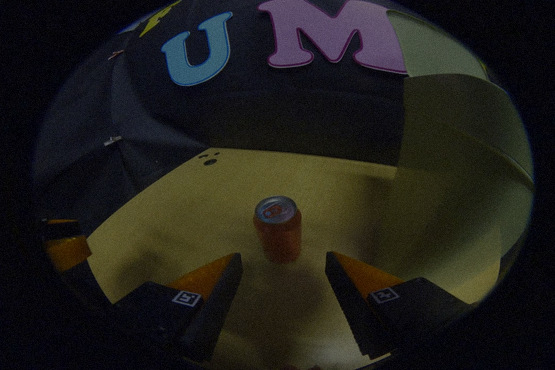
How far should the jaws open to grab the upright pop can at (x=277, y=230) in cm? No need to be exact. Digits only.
6

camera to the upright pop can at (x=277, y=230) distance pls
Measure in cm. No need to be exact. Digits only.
19

